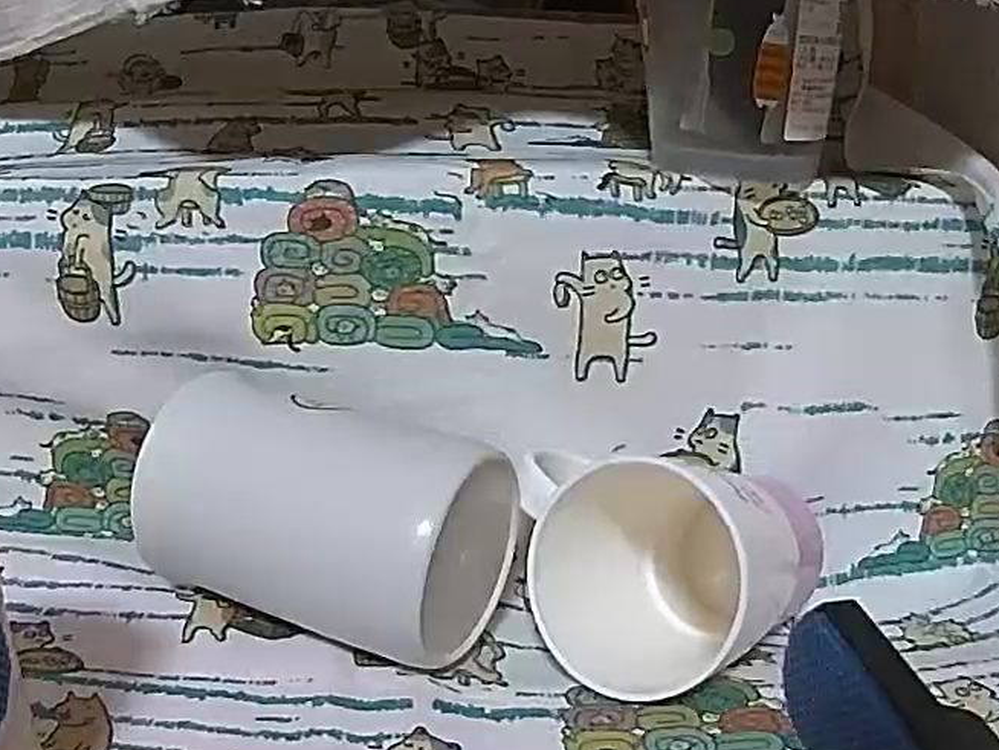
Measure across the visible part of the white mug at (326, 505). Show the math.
Physical span: about 7.2 cm
Edges: (288, 620), (357, 413)
Apparent span = sqrt((357 - 288)^2 + (620 - 413)^2) = 218 px
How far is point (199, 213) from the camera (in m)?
0.352
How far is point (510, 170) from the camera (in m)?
0.355
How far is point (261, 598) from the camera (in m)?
0.306
